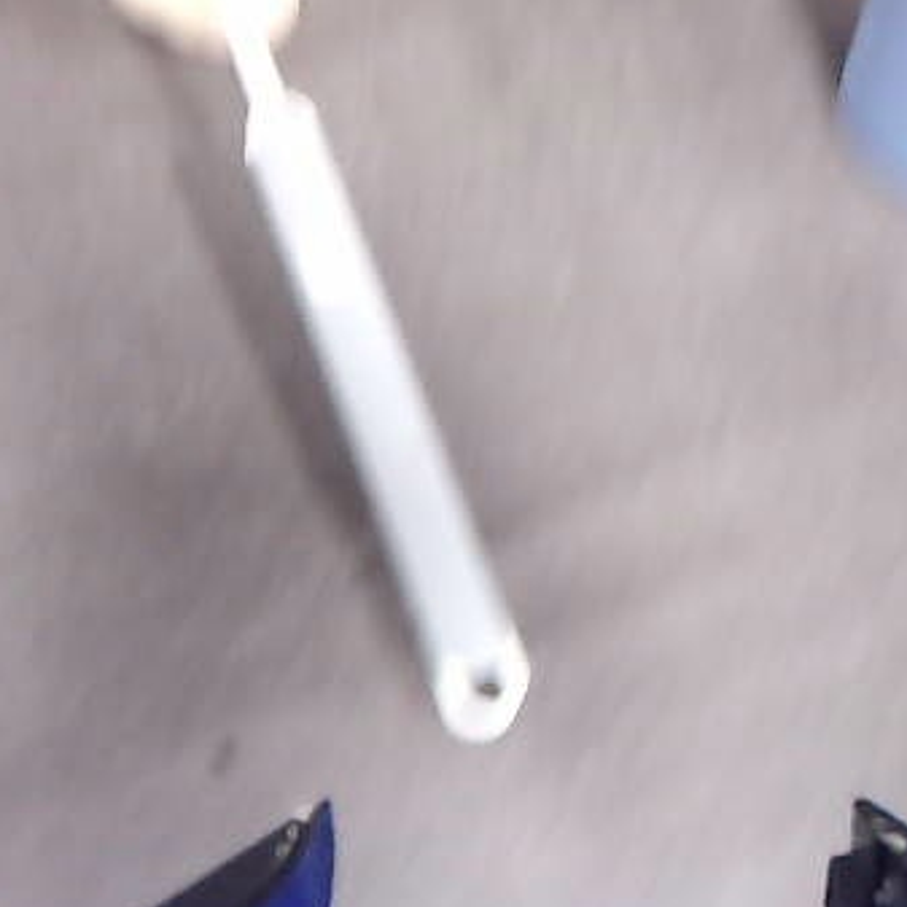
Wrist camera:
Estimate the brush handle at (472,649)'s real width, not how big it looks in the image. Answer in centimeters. 2.2 cm
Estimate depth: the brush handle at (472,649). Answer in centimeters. 29.6 cm
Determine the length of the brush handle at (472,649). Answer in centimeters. 18.0 cm
